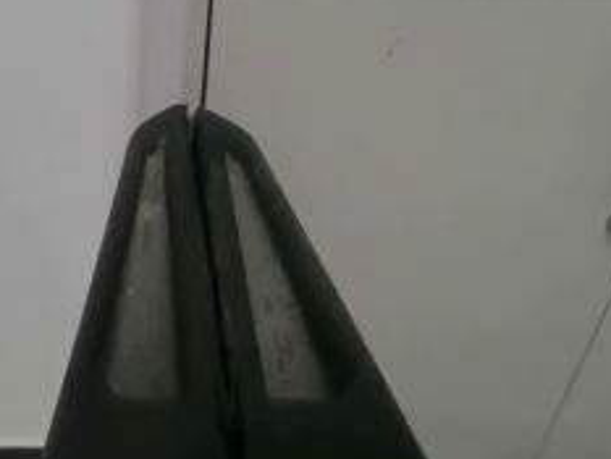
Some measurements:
### Checking: how far is the point at (19, 397) from my camera right now? (Unit: inches) Roughly is fine.
29 inches

### Which object lies further away from the lens, the point at (517, 108) or the point at (572, 339)?
the point at (572, 339)

### The point at (536, 334) — depth? (Unit: inches) Roughly is fine.
18 inches

### When you look at this photo, can you tell me which of the two, the point at (423, 79) or the point at (575, 368), is positioned farther away from the camera that took it?
the point at (575, 368)

### From this vantage point, how far off is the point at (523, 135)? (Unit: inches) Roughly is fine.
15 inches

